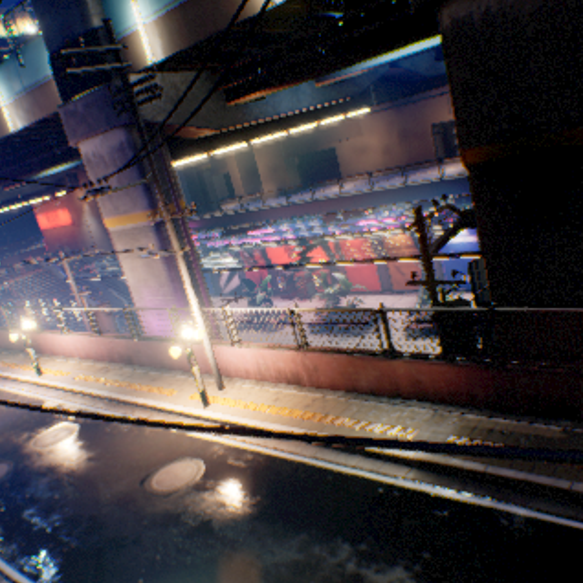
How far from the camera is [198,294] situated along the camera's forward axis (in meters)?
20.9

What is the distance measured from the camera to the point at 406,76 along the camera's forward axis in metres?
31.5

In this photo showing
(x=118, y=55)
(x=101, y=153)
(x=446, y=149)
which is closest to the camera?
(x=118, y=55)

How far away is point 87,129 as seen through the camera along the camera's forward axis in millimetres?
19828

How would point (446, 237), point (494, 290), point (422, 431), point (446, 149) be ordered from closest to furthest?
point (422, 431)
point (494, 290)
point (446, 237)
point (446, 149)

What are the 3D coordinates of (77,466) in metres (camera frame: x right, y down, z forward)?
(-5.51, 4.49, 14.67)

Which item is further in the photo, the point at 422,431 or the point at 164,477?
the point at 164,477

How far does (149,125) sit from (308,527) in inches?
547

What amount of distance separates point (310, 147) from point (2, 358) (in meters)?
47.4

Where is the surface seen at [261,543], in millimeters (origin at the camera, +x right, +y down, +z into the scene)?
(-553, 4419, 10180)

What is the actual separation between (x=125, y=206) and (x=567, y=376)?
14.9m

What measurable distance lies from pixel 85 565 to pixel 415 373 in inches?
304

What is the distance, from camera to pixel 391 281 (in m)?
40.7

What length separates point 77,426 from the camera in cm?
1718

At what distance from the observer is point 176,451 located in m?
14.2

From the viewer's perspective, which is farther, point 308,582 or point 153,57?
point 153,57

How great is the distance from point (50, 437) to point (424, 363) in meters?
11.2

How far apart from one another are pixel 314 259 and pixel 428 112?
73.2 feet

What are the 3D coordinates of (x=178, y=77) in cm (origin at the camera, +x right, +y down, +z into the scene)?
(-382, -715, 1960)

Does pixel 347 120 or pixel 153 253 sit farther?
pixel 347 120

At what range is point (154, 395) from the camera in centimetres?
1748

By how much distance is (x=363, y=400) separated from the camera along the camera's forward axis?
1393 centimetres

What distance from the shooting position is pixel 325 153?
223 ft
